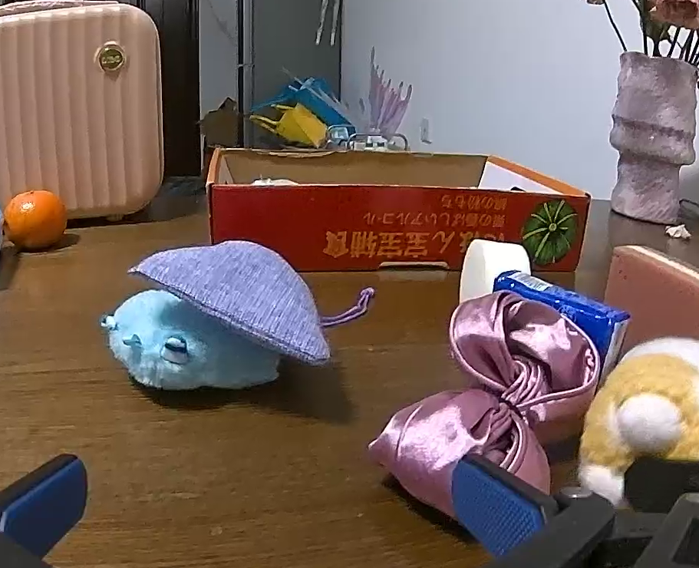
For this image, determine the depth of the vase at pixel <654, 137>. Reply in plain English.
Answer: Around 713 millimeters.
distance camera the red box at pixel <397, 229>
Reply in plain English.
Answer: The red box at pixel <397, 229> sits about 454 millimeters away.
Calculate the distance from the table at pixel <198, 497> to the pink suitcase at pixel <29, 113>. Reply in plain English.
Answer: Close to 473 millimeters.
The table at pixel <198, 497> is how far from the camera? Reply in plain English.
Answer: About 206 millimeters.
